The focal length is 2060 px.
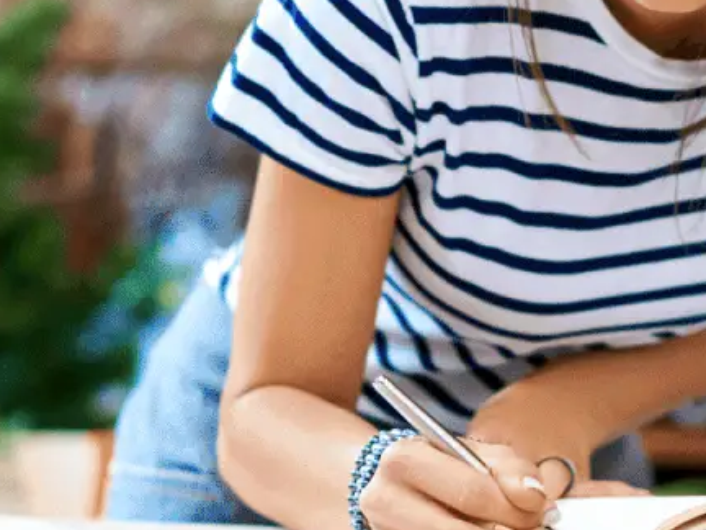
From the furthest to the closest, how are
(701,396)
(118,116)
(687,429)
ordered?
(118,116)
(687,429)
(701,396)

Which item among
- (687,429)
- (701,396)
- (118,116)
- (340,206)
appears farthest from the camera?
(118,116)

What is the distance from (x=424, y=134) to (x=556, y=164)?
8cm

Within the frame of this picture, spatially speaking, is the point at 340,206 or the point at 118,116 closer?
the point at 340,206

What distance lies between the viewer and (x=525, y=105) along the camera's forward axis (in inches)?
44.0

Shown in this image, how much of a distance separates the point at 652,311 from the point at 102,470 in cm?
49

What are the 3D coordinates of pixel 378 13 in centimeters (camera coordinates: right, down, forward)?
(1, -13, 106)

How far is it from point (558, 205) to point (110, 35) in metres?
1.56

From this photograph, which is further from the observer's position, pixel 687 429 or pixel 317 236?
pixel 687 429

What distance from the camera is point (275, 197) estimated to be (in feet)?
3.48

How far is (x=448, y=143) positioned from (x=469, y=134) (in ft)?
0.04

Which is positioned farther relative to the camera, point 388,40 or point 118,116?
point 118,116

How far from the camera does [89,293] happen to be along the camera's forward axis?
94.7 inches

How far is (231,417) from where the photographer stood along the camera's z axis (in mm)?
1080

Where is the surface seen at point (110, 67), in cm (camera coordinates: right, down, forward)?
(-31, -25, 261)

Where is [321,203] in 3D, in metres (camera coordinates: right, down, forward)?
(-0.02, -0.03, 1.06)

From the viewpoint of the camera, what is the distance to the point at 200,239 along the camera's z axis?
7.94 ft

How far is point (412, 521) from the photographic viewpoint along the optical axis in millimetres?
856

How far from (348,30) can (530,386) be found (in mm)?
225

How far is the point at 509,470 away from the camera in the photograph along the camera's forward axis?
0.86 m

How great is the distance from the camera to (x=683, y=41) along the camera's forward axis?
3.74 feet

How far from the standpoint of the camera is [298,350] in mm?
1067

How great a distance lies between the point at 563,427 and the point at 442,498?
0.27 metres
